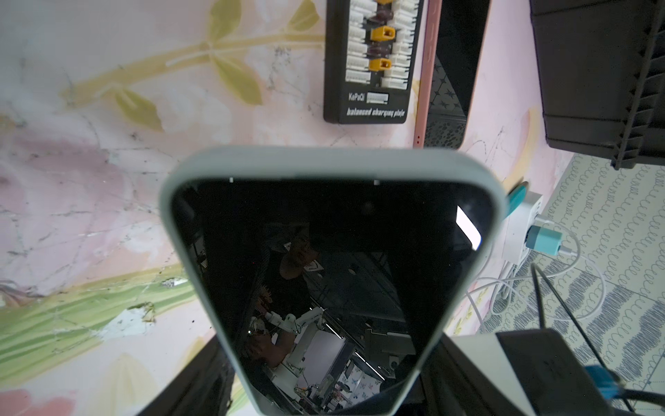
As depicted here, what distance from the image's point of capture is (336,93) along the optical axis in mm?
149

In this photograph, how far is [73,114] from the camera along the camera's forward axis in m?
0.098

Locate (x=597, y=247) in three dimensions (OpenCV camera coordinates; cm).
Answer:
(64.6, 10.1, 55.8)

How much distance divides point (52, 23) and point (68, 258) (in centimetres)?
9.4

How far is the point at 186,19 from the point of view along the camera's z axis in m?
0.109

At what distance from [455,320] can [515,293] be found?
0.293 m

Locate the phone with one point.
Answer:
(324, 288)

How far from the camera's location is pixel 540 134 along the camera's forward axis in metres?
0.410

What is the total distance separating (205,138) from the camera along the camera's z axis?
128 mm

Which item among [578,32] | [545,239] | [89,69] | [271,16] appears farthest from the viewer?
[545,239]

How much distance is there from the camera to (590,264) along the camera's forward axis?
0.556 meters

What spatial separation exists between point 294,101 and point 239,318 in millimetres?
121

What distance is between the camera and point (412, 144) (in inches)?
8.86

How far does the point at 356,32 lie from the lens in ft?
0.460

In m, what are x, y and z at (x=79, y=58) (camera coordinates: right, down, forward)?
(-0.101, -0.055, 0.094)

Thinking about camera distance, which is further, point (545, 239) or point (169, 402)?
point (545, 239)

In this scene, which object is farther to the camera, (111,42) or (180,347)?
(180,347)

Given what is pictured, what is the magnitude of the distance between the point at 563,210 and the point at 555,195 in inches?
1.81
